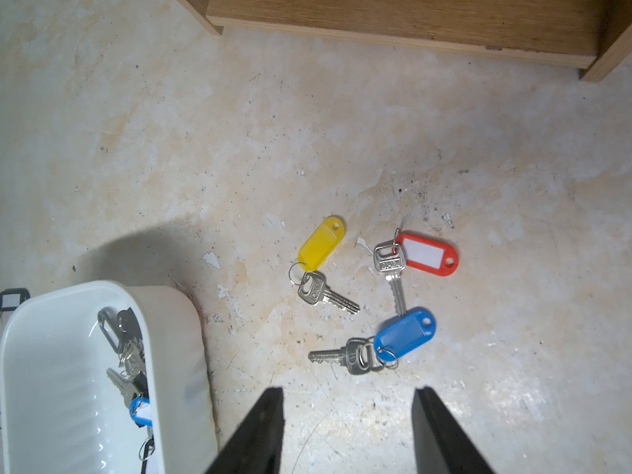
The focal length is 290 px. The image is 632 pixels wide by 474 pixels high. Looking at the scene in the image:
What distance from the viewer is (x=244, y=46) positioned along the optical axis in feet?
0.91

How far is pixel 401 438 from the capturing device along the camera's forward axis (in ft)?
0.70

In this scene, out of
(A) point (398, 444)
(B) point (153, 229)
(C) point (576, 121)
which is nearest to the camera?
(C) point (576, 121)

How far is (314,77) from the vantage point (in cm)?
25.1

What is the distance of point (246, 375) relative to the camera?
0.854 ft

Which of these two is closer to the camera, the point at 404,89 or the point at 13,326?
the point at 404,89

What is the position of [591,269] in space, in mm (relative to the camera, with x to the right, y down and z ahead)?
(179, 20, 178)

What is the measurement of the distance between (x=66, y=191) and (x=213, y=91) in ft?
0.69

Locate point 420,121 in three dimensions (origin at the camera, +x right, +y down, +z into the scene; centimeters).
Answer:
(8.0, -8.2, 21.9)

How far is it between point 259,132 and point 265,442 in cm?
23.7

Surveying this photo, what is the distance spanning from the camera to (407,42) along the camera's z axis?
209 mm

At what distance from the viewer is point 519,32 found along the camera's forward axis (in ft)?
0.60

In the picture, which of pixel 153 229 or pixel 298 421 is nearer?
pixel 298 421

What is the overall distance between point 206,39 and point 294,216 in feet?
0.62

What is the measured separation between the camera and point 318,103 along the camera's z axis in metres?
0.25

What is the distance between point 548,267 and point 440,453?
0.18 meters

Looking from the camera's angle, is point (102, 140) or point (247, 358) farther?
point (102, 140)

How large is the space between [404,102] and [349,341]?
0.18 m

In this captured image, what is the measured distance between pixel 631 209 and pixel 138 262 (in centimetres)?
40.5

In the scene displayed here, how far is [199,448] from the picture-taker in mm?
232

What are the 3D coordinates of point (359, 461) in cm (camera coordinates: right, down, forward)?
(3.5, 16.0, 22.3)

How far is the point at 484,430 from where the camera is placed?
19.5 centimetres

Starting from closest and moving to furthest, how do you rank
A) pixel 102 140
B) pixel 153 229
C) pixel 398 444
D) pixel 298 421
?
1. pixel 398 444
2. pixel 298 421
3. pixel 153 229
4. pixel 102 140
